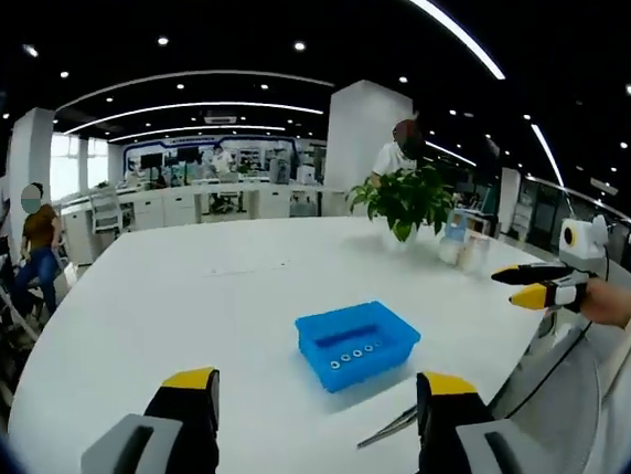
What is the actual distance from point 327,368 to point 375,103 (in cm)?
333.3

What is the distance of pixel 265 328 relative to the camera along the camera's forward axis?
389 millimetres

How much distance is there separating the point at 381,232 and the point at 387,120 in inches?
98.74

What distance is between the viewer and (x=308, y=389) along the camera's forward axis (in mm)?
269

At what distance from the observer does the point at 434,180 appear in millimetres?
740

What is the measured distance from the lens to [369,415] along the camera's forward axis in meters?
0.227

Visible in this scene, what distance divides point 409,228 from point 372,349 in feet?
1.656

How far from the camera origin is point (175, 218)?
2.265m

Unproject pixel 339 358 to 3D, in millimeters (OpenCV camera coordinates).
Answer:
(37, 189, 328)

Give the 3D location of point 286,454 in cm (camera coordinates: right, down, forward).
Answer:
(-3.4, 23.4, 16.9)

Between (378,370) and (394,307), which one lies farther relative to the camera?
(394,307)

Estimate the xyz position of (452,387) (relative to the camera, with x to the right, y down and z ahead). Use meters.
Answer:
(0.058, 0.061, 0.070)

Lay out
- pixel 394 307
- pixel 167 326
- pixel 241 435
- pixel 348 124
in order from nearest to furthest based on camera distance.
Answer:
1. pixel 241 435
2. pixel 167 326
3. pixel 394 307
4. pixel 348 124

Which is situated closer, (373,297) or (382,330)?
(382,330)

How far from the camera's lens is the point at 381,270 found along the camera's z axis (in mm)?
683

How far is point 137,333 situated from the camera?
1.024 ft

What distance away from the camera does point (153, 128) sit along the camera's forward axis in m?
4.371

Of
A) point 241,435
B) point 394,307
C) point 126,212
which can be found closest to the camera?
point 241,435

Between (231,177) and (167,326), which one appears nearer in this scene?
(167,326)

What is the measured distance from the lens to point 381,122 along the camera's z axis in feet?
9.436

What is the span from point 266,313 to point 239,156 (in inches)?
224.04

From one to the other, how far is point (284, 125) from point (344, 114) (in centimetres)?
272.2

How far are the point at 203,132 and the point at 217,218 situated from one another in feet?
9.314
